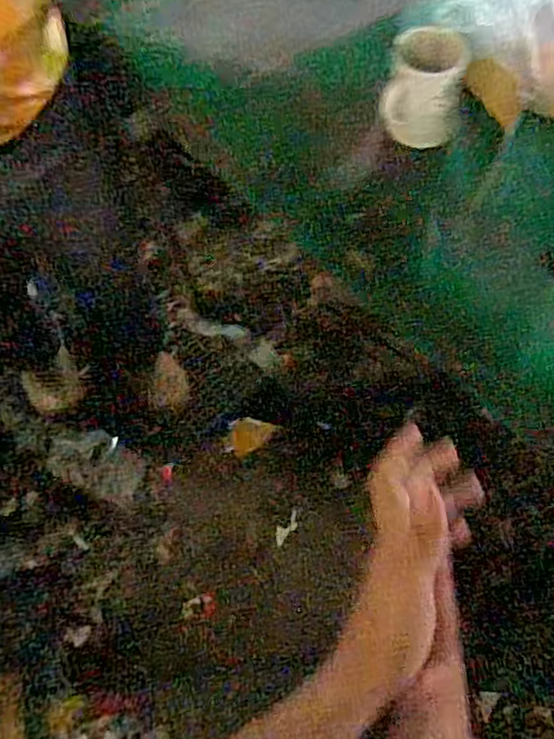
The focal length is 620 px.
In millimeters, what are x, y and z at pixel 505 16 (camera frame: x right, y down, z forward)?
(273, -418, 717)

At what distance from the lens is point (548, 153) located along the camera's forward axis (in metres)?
0.758

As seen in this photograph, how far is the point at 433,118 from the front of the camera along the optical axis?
77.6 cm

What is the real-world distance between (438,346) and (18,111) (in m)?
0.648

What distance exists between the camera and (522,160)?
781 millimetres

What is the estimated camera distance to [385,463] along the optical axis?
43.72 inches

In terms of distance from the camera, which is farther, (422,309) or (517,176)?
(422,309)

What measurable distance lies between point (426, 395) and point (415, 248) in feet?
0.772

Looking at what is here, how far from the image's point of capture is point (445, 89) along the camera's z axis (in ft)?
2.465

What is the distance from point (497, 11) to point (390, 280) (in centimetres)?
39.6

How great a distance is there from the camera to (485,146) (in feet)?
2.643

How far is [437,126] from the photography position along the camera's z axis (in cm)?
78.7

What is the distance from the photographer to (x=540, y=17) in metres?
0.710

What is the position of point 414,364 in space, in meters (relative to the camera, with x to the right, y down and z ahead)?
(0.230, -0.009, 0.995)

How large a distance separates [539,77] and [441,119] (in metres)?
0.127

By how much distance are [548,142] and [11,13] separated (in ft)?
2.092

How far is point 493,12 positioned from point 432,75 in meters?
0.113

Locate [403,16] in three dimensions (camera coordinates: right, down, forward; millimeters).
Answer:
(192, -520, 912)

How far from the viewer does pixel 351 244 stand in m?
1.021
